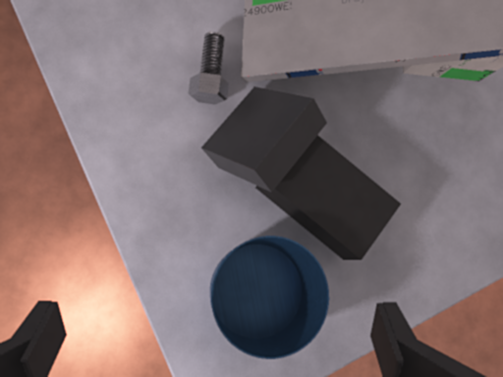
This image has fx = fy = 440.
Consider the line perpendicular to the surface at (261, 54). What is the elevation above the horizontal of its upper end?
~62°
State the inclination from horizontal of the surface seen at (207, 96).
~89°
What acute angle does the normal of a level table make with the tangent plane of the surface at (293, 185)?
~90°
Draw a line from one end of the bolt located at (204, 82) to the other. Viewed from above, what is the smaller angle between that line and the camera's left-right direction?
~85°
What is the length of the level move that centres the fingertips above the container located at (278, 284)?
~0.054 metres
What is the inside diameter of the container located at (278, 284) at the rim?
~0.088 metres
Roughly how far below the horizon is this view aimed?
~77°
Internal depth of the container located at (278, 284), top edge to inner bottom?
~0.065 metres
